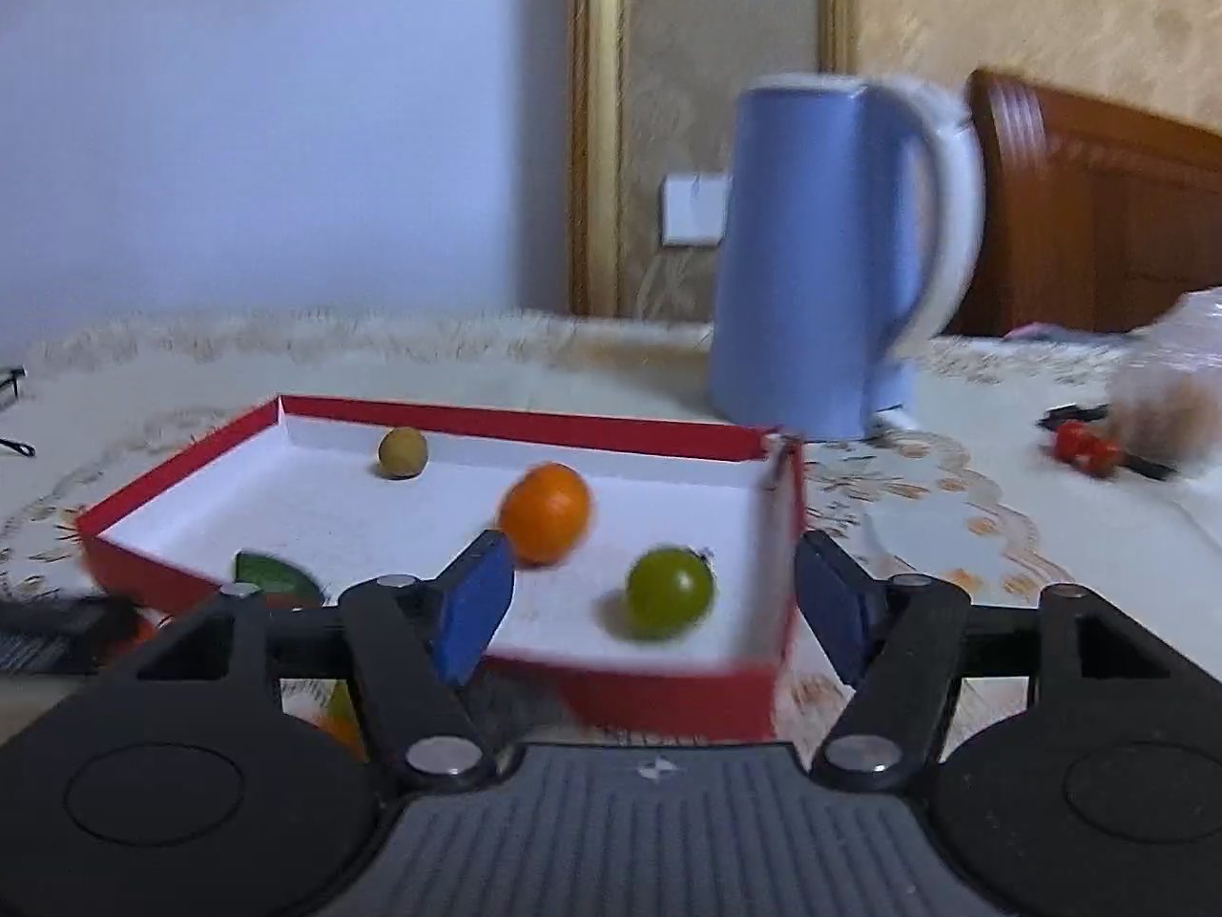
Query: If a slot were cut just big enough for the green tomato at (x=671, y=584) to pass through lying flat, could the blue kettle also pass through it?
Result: no
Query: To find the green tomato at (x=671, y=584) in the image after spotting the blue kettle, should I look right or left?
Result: left
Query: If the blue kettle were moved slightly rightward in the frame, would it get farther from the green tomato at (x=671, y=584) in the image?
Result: yes
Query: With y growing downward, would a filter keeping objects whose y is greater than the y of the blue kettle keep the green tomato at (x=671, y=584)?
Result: yes
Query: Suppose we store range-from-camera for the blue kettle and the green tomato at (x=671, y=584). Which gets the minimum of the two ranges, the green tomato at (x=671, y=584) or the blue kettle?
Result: the green tomato
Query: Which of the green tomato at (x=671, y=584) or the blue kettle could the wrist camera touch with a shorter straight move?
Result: the green tomato
